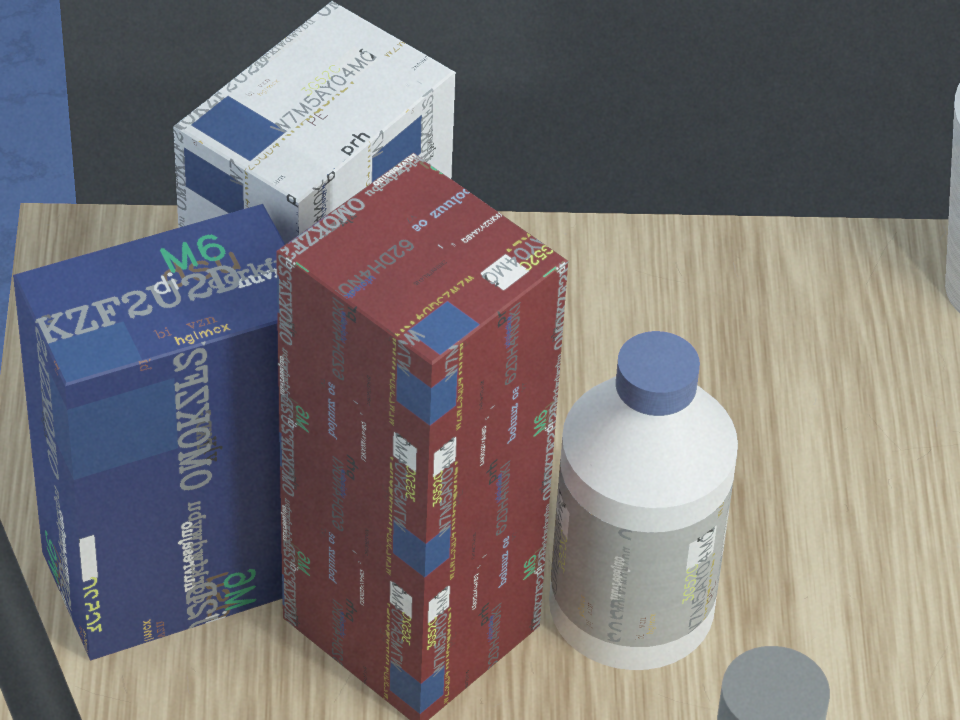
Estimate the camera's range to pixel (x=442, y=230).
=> 115 centimeters
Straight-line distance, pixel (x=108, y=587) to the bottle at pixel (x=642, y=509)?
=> 21 centimeters
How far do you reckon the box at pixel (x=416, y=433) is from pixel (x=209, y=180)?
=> 16 centimeters
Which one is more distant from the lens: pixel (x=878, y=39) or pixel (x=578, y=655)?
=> pixel (x=878, y=39)
